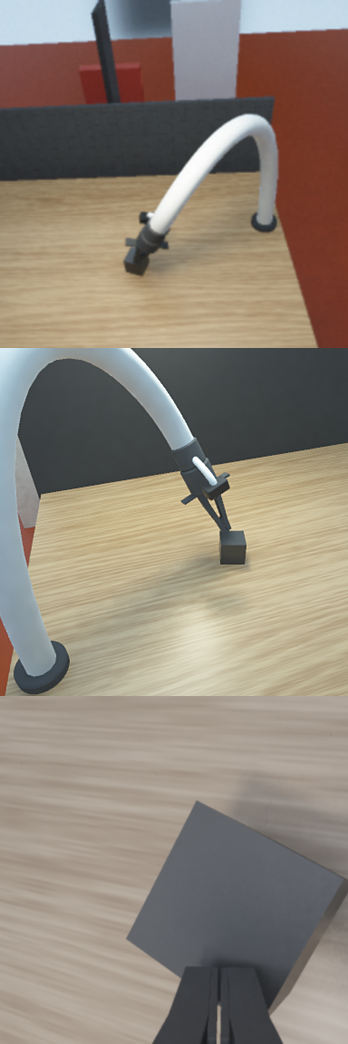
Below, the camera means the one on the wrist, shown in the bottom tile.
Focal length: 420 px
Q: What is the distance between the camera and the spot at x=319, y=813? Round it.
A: 19 centimetres
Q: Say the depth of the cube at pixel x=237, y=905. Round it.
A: 14 centimetres
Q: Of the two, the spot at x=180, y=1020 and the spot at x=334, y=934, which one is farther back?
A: the spot at x=334, y=934
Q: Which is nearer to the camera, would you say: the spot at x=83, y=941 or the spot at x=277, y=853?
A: the spot at x=277, y=853
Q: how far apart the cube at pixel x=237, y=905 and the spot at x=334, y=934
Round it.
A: 7 centimetres
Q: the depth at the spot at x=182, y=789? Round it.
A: 22 centimetres
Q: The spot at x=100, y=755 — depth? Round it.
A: 25 centimetres
